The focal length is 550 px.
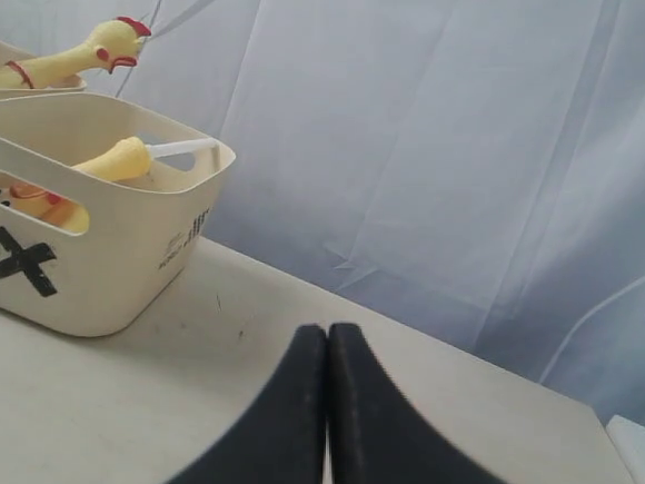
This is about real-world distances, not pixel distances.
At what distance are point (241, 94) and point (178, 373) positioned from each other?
47.0cm

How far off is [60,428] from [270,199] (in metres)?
0.508

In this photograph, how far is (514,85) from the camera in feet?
2.398

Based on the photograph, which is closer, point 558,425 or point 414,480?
point 414,480

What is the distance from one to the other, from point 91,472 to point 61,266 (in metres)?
0.152

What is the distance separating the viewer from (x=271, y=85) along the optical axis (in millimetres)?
788

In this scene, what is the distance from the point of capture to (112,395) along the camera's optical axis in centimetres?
41.3

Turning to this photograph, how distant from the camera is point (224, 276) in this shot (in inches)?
25.28

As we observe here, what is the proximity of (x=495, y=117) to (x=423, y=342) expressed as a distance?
1.054ft

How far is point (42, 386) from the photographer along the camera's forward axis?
0.396 metres

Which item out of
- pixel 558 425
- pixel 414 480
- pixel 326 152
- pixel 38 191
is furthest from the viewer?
pixel 326 152

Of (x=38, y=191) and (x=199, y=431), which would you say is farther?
(x=38, y=191)

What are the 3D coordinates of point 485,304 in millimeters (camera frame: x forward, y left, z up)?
(814, -240, -92)

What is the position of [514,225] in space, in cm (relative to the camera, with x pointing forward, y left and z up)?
(77.7, -27.2, 2.4)

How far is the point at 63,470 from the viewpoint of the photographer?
345mm

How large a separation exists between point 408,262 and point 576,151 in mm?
275

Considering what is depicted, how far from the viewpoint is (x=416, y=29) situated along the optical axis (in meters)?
0.733

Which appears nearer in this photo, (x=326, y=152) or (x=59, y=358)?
(x=59, y=358)

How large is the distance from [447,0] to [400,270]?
1.254ft

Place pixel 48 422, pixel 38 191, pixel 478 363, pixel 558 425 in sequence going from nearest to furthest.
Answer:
1. pixel 48 422
2. pixel 38 191
3. pixel 558 425
4. pixel 478 363

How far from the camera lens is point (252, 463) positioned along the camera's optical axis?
0.069 meters

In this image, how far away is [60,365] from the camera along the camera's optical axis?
0.420m

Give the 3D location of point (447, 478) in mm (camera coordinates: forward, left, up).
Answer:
(64, -14, -27)
